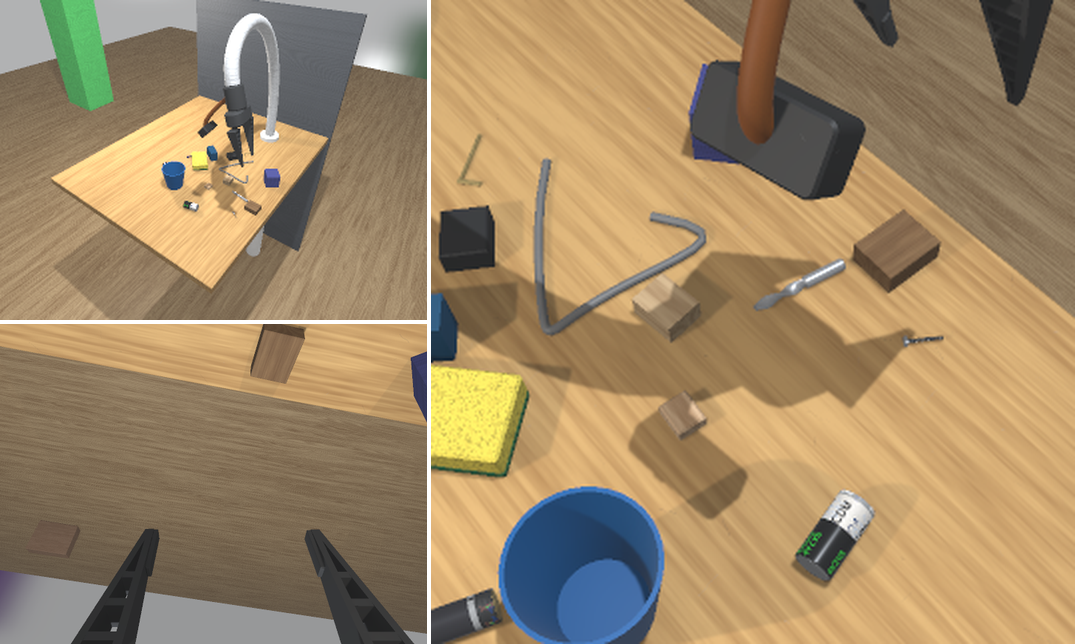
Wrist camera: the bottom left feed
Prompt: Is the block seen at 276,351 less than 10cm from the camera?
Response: no

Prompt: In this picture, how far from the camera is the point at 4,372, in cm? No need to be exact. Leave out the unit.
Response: 142

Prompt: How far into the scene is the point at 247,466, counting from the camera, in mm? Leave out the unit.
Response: 1785

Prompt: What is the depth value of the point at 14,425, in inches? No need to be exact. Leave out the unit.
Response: 67

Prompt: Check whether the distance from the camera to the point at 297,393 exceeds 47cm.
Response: no

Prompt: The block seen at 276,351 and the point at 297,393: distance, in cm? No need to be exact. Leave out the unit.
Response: 7

